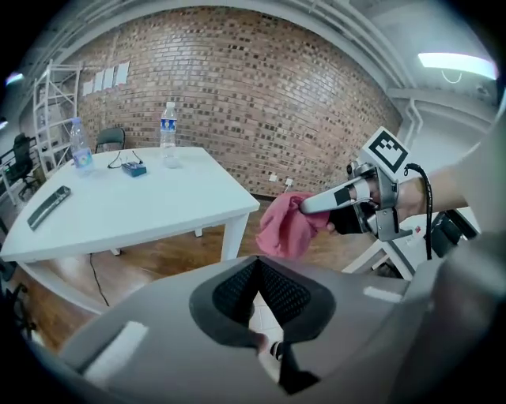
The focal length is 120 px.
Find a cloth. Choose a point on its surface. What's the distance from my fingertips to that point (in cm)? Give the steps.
Where the fingertips would meet: pixel (263, 252), depth: about 11.0 cm
Cloth: pixel (285, 228), depth: about 20.0 cm
Ahead = object depth - fingertip depth = 20.0 - 11.0 = 9.0 cm
Right of the fingertips: about 4.4 cm
Down from the fingertips: about -0.1 cm
Distance = sqrt(ahead^2 + right^2 + down^2) = sqrt(9.0^2 + 4.4^2 + (-0.1)^2) = 10.0 cm
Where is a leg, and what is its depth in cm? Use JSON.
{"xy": [233, 237], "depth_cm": 40.7}
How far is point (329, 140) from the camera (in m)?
1.387
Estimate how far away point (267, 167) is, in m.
1.545
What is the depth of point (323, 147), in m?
1.442
